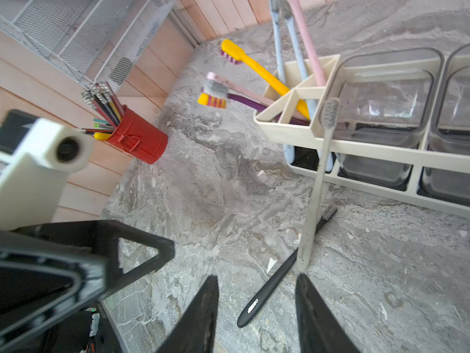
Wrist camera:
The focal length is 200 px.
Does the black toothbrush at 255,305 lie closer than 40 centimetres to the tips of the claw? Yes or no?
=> Yes
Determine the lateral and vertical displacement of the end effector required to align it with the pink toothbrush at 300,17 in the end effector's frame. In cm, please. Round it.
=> 4 centimetres right, 13 centimetres up
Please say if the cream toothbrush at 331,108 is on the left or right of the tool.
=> Right
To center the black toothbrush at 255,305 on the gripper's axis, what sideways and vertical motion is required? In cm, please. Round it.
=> 1 centimetre left; 16 centimetres down
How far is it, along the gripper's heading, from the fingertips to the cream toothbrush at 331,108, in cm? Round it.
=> 12 centimetres
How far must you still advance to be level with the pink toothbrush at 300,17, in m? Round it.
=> 0.15 metres
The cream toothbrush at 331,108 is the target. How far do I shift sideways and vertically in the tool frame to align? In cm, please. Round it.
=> 7 centimetres right, 6 centimetres up
